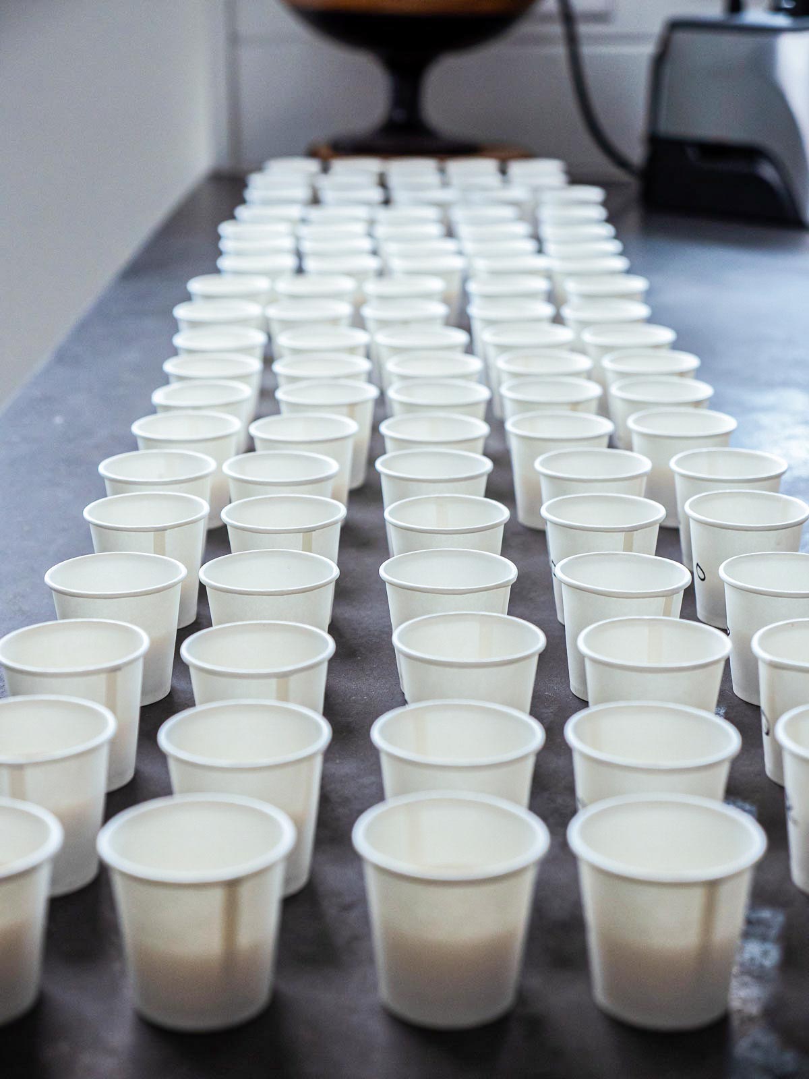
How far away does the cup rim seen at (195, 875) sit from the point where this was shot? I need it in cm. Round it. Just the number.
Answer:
59
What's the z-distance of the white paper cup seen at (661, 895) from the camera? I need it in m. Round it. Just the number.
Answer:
0.60
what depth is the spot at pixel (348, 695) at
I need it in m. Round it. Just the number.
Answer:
0.83
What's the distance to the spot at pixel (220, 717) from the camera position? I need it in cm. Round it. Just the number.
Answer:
70
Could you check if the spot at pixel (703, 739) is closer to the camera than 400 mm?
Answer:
No.
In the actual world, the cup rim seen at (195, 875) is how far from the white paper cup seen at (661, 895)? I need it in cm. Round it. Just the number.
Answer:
14
